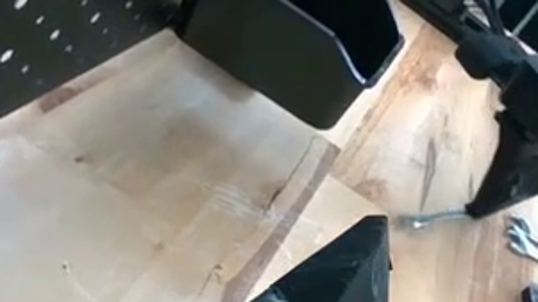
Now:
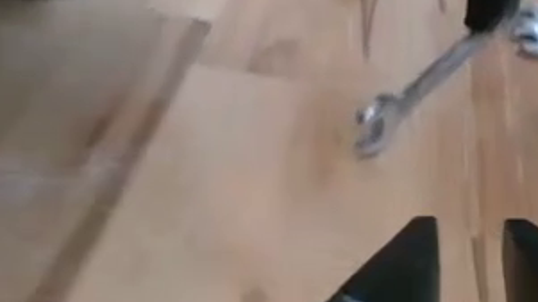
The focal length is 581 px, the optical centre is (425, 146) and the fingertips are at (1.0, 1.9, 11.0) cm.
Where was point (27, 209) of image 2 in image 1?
[238, 223]
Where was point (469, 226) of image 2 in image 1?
out of view
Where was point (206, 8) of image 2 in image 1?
[339, 139]
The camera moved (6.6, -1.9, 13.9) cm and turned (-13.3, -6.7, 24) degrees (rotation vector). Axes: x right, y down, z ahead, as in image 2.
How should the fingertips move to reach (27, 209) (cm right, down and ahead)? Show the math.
In image 1: (238, 223)
Lens distortion: small
Without the rotation = (238, 223) rotated by (13.3, 6.7, -24) degrees = (329, 144)
Shift in x = 329 - 27 = 302 px
Pixels from centre = 329 - 425 = -96 px
Depth = (focal length * move right - pixels from centre * move ahead) / shift = (581 * 6.6 - (-96) * 13.9) / 302 = (3834.6 - (-1334.4)) / 302 = 5169 / 302 = 17.1 cm
Right of the camera: about -11.9 cm
Down from the camera: about 1.9 cm
Offset = (right, down, depth) - fingertips = (-11.9, 1.9, 17.1) - (1.0, 1.9, 11.0) = (-12.9, 0.0, 6.1) cm
Would closing now pinch that exact spot? no
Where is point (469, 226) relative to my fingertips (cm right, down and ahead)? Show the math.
In image 1: out of view, so can't triangulate
Depth by eye: about 19.9 cm
Right of the camera = (x - centre x) * depth / focal length = (469 - 425) * 19.9 / 581 = 1.5 cm
Down from the camera = (y - centre y) * depth / focal length = (226 - 146) * 19.9 / 581 = 2.7 cm
Offset = (right, down, depth) - fingertips = (1.5, 2.7, 19.9) - (1.0, 1.9, 11.0) = (0.5, 0.8, 8.9) cm
Would closing now pinch that exact spot? no
